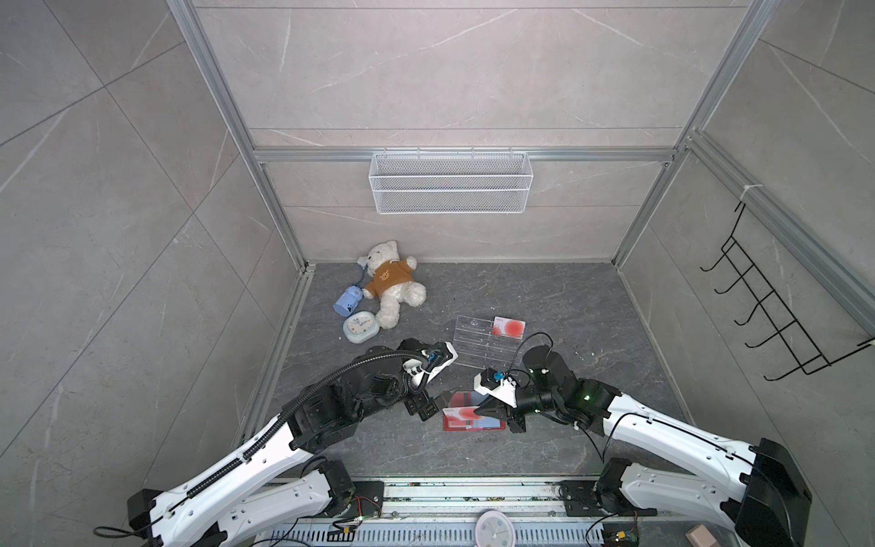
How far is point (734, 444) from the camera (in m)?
0.447
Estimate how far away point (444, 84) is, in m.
0.812
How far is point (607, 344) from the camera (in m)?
1.018
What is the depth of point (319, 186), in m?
1.027
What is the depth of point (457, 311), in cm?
109.2
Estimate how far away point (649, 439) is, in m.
0.497
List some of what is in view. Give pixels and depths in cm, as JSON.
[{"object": "pink white credit card", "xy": [501, 326], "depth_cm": 94.1}, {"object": "pink block", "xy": [700, 536], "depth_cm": 69.0}, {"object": "black wire hook rack", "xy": [749, 271], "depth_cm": 73.9}, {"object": "white teddy bear orange shirt", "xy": [390, 283], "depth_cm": 106.1}, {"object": "white wire mesh basket", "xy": [422, 187], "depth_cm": 90.2}, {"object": "white round clock", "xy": [493, 528], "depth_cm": 69.8}]
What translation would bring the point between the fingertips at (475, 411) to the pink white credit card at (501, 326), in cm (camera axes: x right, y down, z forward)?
9.6, -16.1, 21.7
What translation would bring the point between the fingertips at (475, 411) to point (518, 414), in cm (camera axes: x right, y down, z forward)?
8.1, -1.6, -6.3
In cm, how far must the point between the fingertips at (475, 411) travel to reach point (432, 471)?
20.6
